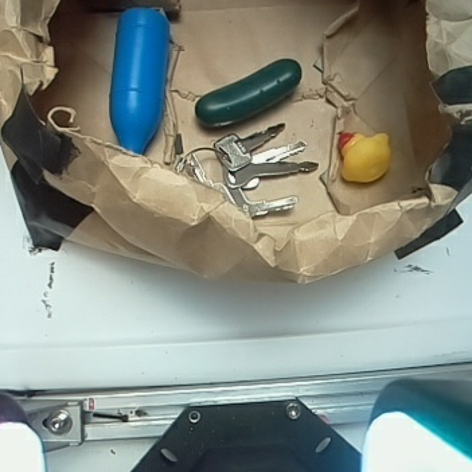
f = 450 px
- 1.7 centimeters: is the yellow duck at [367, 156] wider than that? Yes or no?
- yes
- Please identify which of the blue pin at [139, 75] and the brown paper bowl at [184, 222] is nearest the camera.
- That would be the brown paper bowl.
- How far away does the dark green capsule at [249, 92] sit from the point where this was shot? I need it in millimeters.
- 282 millimeters from the camera.
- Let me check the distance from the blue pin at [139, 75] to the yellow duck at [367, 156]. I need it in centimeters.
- It comes to 15.2 centimeters.
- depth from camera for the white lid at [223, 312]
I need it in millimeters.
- Maybe 289 millimeters.
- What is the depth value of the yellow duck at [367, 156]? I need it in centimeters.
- Depth: 27.4 centimeters.
